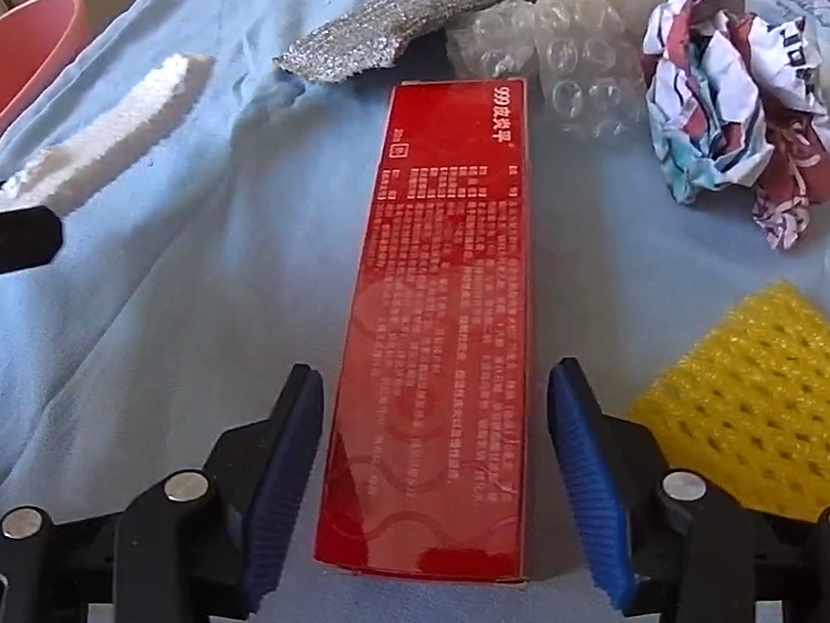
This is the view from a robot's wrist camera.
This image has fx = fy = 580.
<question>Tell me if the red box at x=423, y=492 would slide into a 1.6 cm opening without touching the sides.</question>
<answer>no</answer>
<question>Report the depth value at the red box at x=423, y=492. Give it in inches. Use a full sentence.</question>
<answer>Relative to the camera, the red box at x=423, y=492 sits at a depth of 4.0 in.</answer>
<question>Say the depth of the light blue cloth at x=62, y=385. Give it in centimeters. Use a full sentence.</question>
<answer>Seen from the camera, the light blue cloth at x=62, y=385 lies at a depth of 15.7 cm.</answer>
